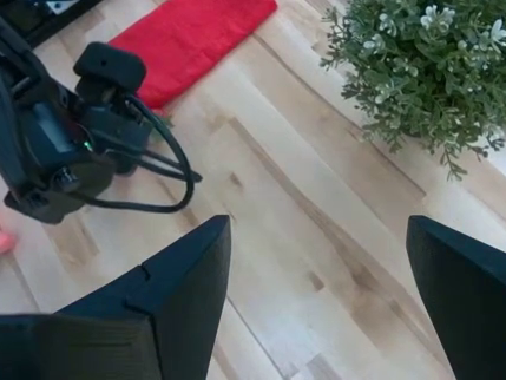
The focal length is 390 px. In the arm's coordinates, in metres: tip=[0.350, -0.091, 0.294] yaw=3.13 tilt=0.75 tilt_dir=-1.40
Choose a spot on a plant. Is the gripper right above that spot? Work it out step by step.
Plant: at (448, 35)
Spot straight below the gripper: (352, 295)
Gap right in the picture ~ 0.077 m
Gap up in the picture ~ 0.157 m
Picture right, in the arm's axes = (cos(yaw), sin(yaw)) = (cos(3.13), sin(3.13)) = (-1.000, 0.012)
Picture up, in the arm's axes = (-sin(yaw), cos(yaw)) = (-0.012, -1.000)
Move = gap right * picture right + gap up * picture up = 0.077 * (-1.000, 0.012) + 0.157 * (-0.012, -1.000) = (-0.079, -0.156) m
New position = tip + move = (0.350, -0.091) + (-0.079, -0.156) = (0.271, -0.247) m
Length of the move = sqrt((-0.079)**2 + (-0.156)**2) = 0.175 m
Lined up (within 0.02 m)? 0.175 >= 0.02, so no
